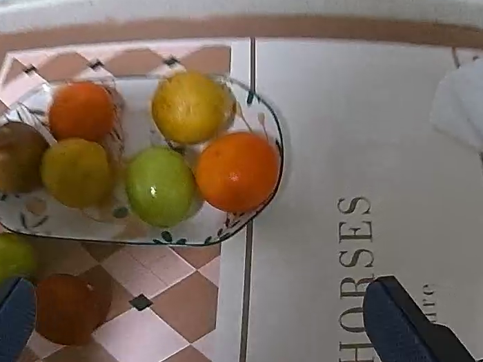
Can the hand, opened 10 cm, get around the lemon near (191, 107)? Yes or no?

Yes.

